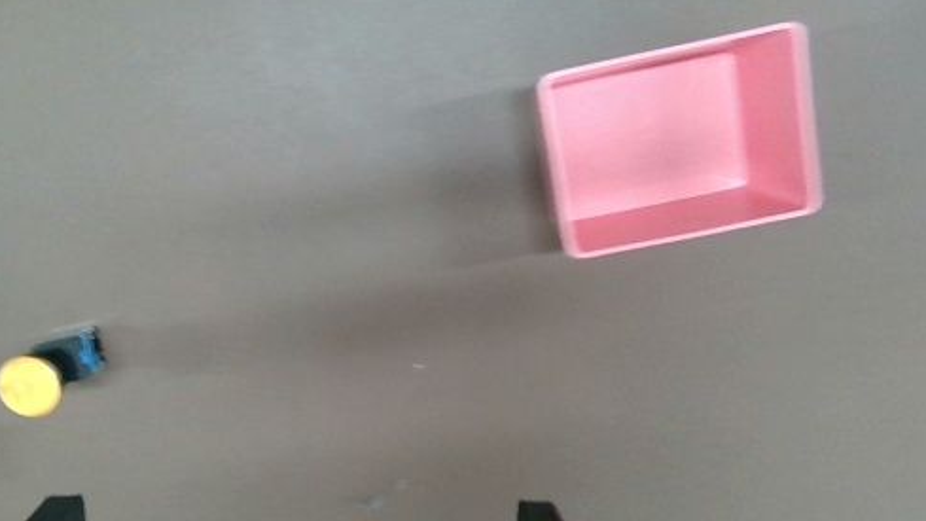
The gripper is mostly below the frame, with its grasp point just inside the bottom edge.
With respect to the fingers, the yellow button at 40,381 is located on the left.
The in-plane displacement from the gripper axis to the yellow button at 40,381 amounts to 18.2 cm left and 5.3 cm down.
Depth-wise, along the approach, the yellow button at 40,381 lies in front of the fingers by 28.6 cm.
